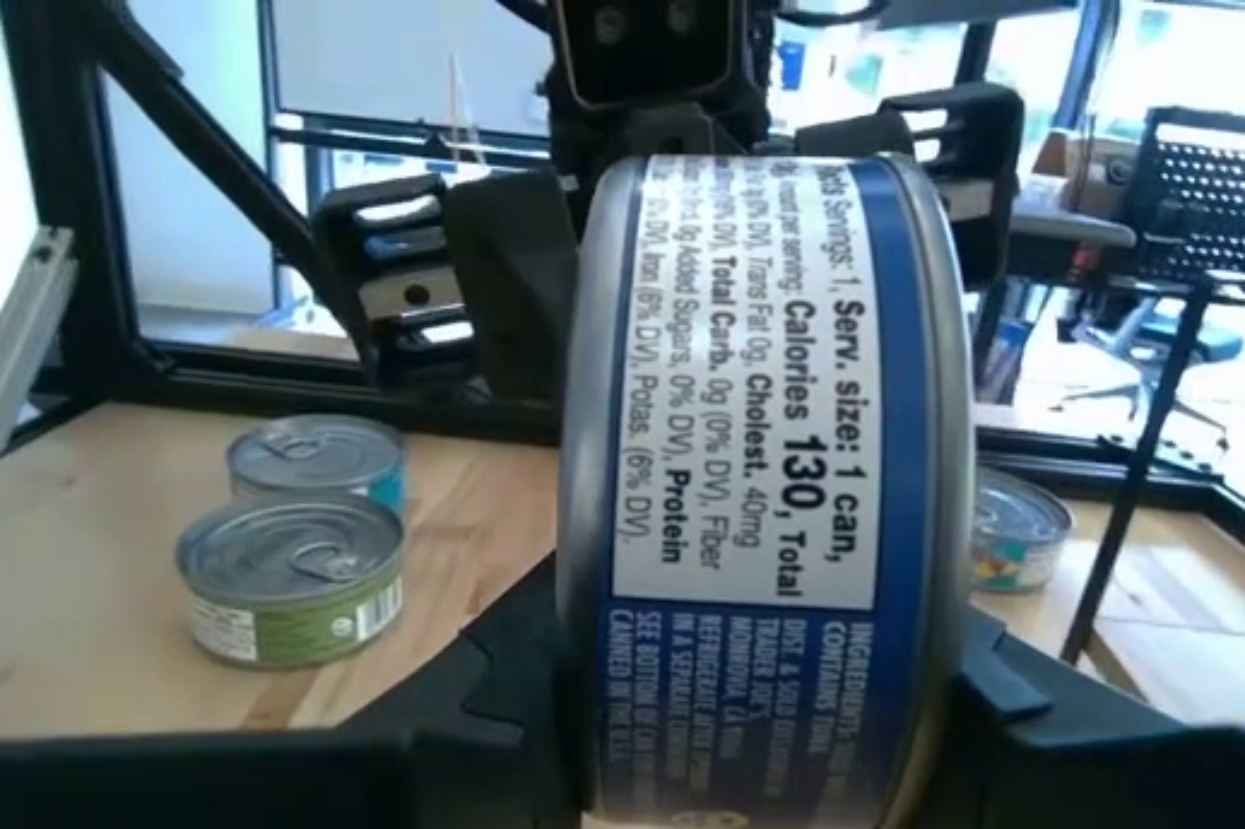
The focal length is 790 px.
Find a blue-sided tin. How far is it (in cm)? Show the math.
Pixel: (764, 461)
Endpoints: (562, 495), (971, 501)
Size in pixels = √((971 - 562)² + (501 - 495)²) = 409 px
Real size ≈ 3.6 cm
Distance = focal length × real size / size in pixels = 790 × 3.6 / 409 = 7.0 cm
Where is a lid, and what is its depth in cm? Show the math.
Pixel: (282, 545)
Endpoints: (179, 548), (398, 548)
Size in pixels = 398 - 179 = 219 px
Real size ≈ 8.2 cm
Distance = focal length × real size / size in pixels = 790 × 8.2 / 219 = 29.6 cm
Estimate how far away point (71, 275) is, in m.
0.455
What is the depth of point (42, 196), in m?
0.444
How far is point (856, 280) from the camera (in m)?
0.073
